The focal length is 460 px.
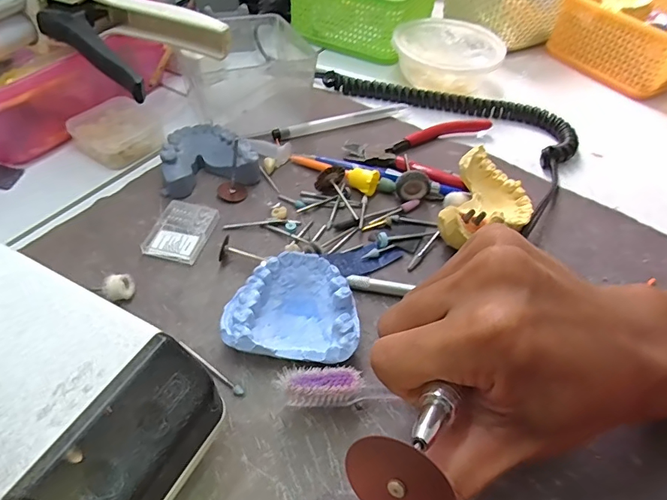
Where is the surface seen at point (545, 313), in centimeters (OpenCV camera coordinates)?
(7.1, 2.1, 15.5)

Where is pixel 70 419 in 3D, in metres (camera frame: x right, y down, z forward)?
(-0.086, 0.055, 0.151)

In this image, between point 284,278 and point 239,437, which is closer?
point 239,437

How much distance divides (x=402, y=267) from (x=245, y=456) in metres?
0.144

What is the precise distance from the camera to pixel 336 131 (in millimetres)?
392

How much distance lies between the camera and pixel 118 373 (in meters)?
0.163

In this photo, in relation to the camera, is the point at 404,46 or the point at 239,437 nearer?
the point at 239,437

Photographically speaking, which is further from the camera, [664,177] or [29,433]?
[664,177]

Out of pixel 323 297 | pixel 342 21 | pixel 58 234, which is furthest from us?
pixel 342 21

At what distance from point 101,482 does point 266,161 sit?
0.245m

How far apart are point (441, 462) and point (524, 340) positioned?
5.0 centimetres

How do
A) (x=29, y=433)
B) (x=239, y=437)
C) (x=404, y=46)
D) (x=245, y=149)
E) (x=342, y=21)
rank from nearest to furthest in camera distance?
1. (x=29, y=433)
2. (x=239, y=437)
3. (x=245, y=149)
4. (x=404, y=46)
5. (x=342, y=21)

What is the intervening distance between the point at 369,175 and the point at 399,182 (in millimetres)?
21

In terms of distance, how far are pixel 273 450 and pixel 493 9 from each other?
47.4 centimetres

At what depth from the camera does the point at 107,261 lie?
0.281m

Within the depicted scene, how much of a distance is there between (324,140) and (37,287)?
24.8cm

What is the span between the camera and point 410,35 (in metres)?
0.439

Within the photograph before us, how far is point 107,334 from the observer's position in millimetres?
173

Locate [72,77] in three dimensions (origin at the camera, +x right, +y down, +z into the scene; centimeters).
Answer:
(-20.3, -13.4, 36.0)

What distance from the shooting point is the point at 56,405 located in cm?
15.4

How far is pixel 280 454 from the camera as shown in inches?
8.40

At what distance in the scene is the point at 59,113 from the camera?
35.7 centimetres

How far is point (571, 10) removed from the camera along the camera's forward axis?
0.478 meters
